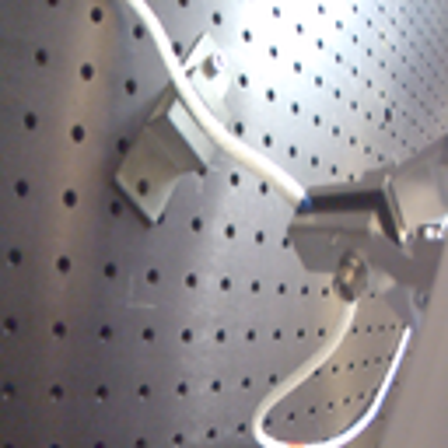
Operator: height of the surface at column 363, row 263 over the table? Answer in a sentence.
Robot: It's 11.9 cm up.
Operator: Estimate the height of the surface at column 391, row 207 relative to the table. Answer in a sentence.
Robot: Its height is 12.0 cm.
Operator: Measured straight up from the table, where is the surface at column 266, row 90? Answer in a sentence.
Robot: Its height is 0.0 cm.
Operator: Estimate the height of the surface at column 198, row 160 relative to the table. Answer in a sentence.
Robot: It's 2.5 cm up.
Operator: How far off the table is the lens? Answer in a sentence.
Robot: It's 17.6 cm up.
